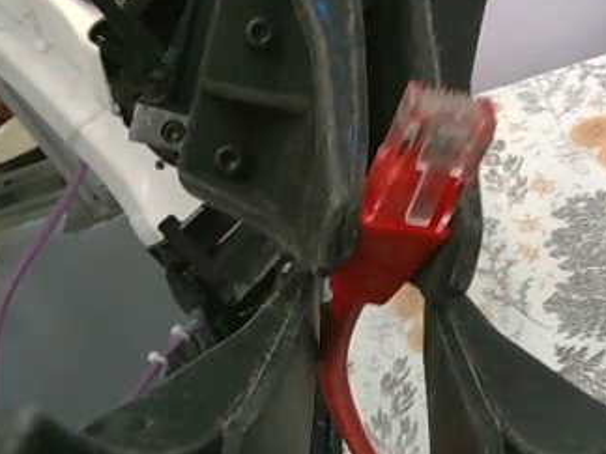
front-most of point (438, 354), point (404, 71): point (438, 354)
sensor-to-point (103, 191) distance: 33 inches
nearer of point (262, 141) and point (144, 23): point (262, 141)
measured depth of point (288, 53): 6 inches
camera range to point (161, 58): 12 inches
